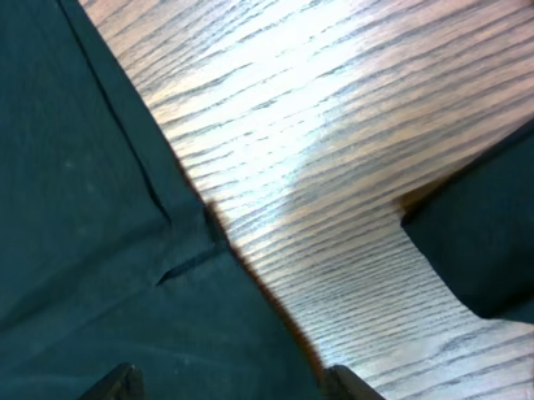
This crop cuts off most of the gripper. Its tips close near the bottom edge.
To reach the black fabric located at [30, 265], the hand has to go left.
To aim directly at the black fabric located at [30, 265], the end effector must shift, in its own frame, down.
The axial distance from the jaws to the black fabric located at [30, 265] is 0.14 m.
